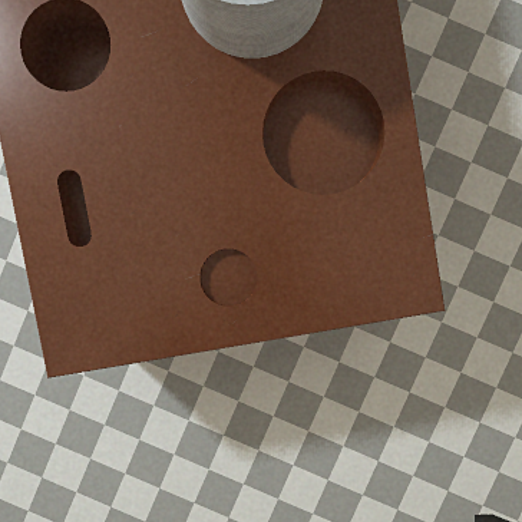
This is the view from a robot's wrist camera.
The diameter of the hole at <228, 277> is 0.8 inches.
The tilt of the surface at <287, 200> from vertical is 90 degrees.
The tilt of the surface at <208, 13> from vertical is 0 degrees.
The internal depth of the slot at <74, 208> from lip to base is 0.3 inches.
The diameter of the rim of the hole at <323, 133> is 1.8 inches.
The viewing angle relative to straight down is 1 degree.
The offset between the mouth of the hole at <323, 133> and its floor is 0.4 inches.
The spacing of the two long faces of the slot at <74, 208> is 0.4 inches.
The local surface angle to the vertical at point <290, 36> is 1 degree.
